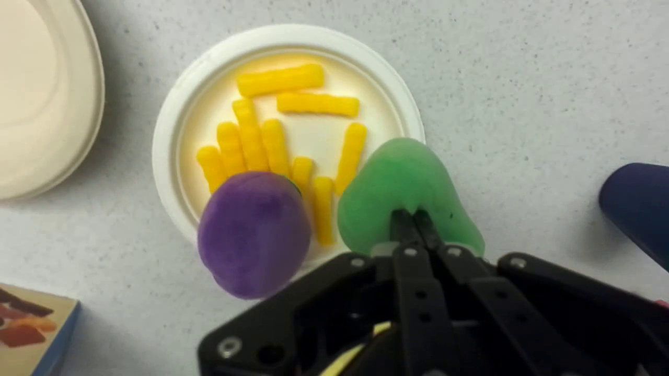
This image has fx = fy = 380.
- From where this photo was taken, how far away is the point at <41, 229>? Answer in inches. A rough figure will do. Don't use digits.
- Ten inches.
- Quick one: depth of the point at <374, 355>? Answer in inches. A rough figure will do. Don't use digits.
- Three inches.
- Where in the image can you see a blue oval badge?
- No blue oval badge in view.
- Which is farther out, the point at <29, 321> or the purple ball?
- The point at <29, 321>.
